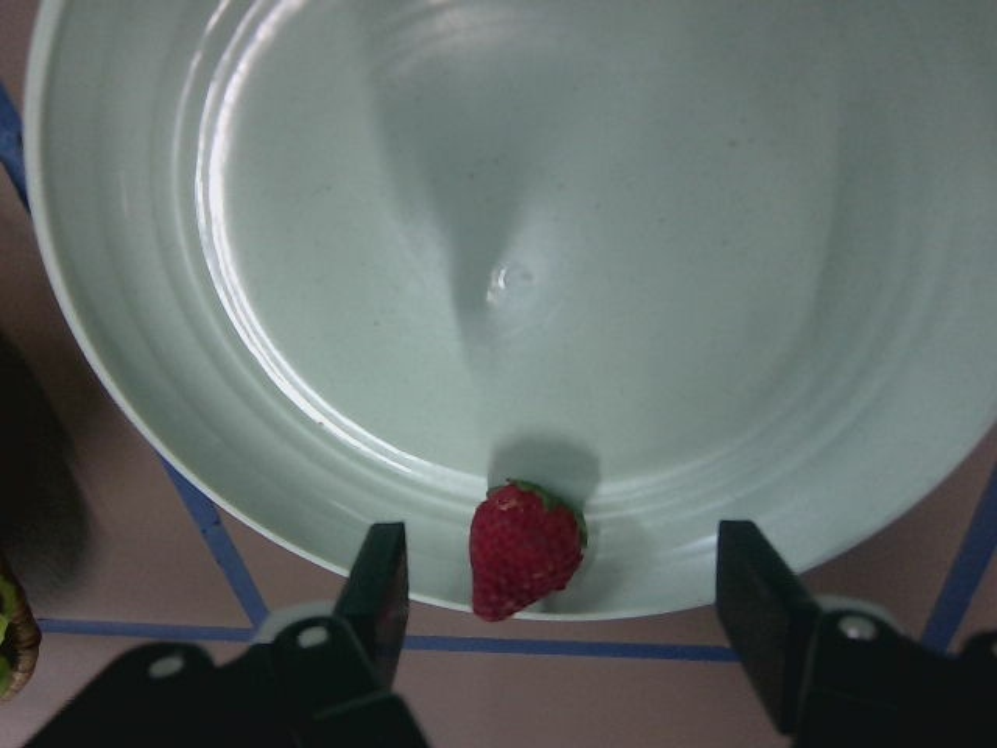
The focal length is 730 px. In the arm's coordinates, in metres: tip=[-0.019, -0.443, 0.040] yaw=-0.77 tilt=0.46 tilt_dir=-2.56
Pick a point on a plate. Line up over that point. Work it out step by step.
Plate: pixel (651, 261)
Where the gripper would land: (572, 434)
Gap right in the image ≈ 0.016 m
Gap up in the image ≈ 0.051 m
Image right, in the arm's axes = (cos(yaw), sin(yaw)) = (cos(-0.77), sin(-0.77)) = (0.718, -0.696)
Image up, in the arm's axes = (-sin(yaw), cos(yaw)) = (0.696, 0.718)
Move = gap right × image right + gap up × image up = 0.016 × (0.718, -0.696) + 0.051 × (0.696, 0.718) = (0.047, 0.025) m
Target = tip + move = (-0.019, -0.443) + (0.047, 0.025) = (0.028, -0.418) m
Length of the move = √(0.047² + 0.025²) = 0.053 m
Lined up before the move (within 0.02 m)? 0.053 ≥ 0.02, so no
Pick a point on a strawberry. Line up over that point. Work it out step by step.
Strawberry: pixel (527, 536)
Where the gripper would land: (572, 434)
Gap right in the image ≈ -0.010 m
Gap up in the image ≈ -0.020 m
Image right, in the arm's axes = (cos(yaw), sin(yaw)) = (cos(-0.77), sin(-0.77)) = (0.718, -0.696)
Image up, in the arm's axes = (-sin(yaw), cos(yaw)) = (0.696, 0.718)
Move = gap right × image right + gap up × image up = -0.010 × (0.718, -0.696) + (-0.020) × (0.696, 0.718) = (-0.021, -0.007) m
Target = tip + move = (-0.019, -0.443) + (-0.021, -0.007) = (-0.040, -0.450) m
Length of the move = √((-0.021)² + (-0.007)²) = 0.022 m
Lined up before the move (within 0.02 m)? 0.022 ≥ 0.02, so no
